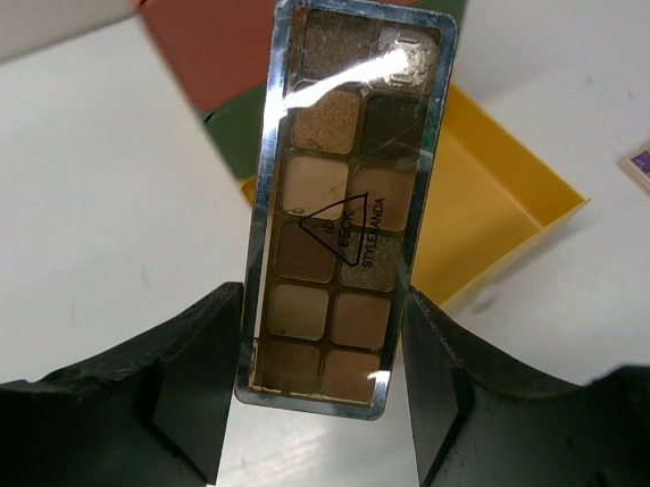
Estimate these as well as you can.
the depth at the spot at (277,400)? 0.144 m.
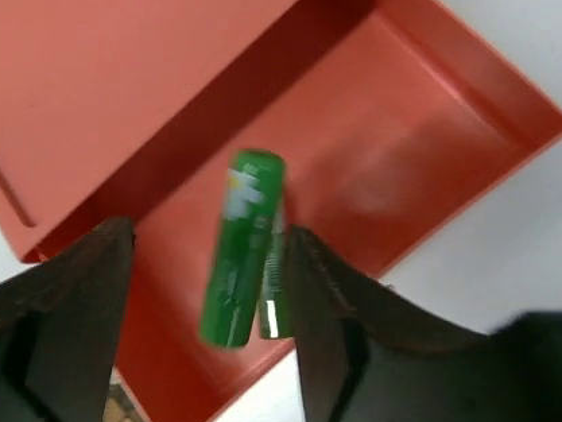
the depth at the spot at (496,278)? 0.373 m.
